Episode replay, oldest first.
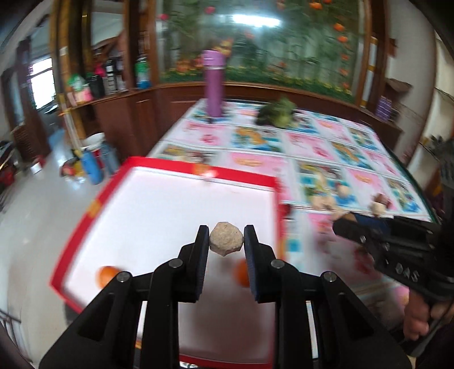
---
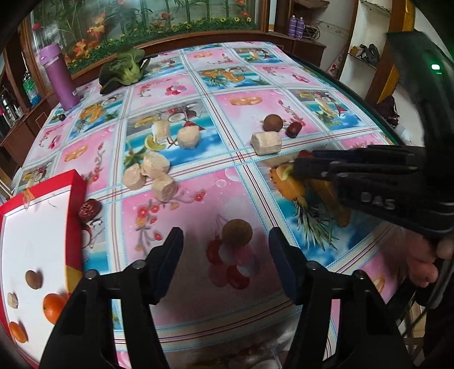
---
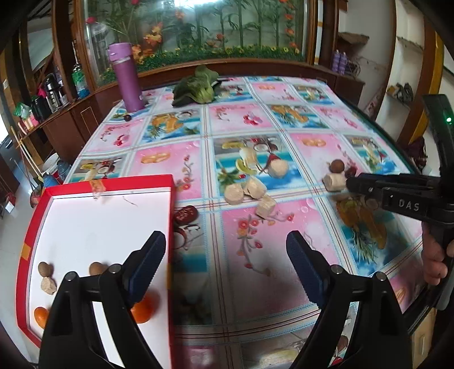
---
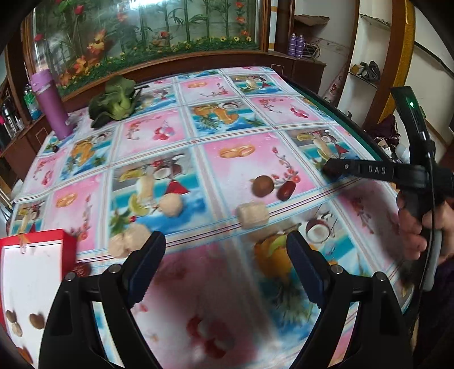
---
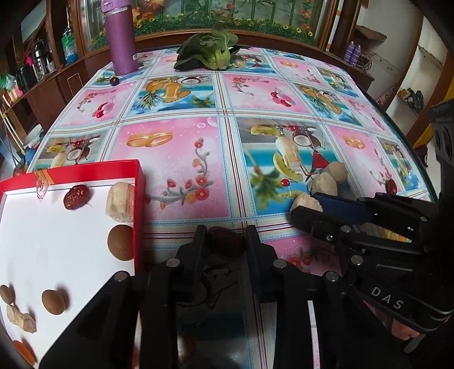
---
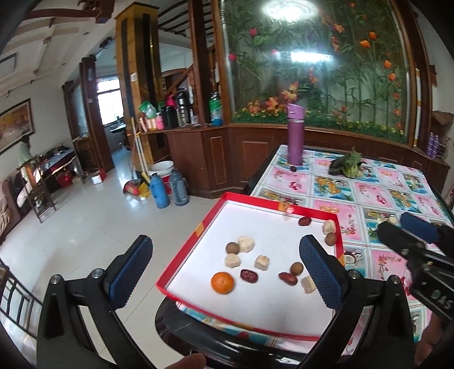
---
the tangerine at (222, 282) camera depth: 21.2 centimeters
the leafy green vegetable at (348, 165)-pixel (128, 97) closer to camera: the leafy green vegetable at (348, 165)
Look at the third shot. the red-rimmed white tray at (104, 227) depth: 18.2 centimeters
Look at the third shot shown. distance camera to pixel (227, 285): 14.9 centimeters
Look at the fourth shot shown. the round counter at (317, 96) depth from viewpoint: 39.2 centimeters
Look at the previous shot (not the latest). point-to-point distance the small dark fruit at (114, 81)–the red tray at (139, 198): 29.4 centimeters
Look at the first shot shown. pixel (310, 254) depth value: 20.0 centimeters
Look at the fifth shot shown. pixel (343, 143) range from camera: 20.5 centimeters
